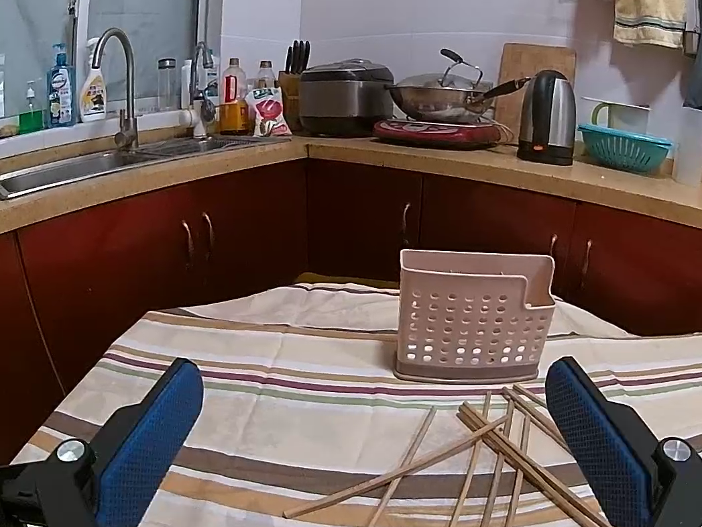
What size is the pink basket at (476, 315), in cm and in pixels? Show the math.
Real size ≈ 15.5 cm
Opposite edges: (472, 381), (477, 253)
Apparent size = √((477 − 472)² + (381 − 253)²) = 128 px
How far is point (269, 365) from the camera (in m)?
0.497
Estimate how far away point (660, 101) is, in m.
1.029
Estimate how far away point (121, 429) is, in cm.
7.4
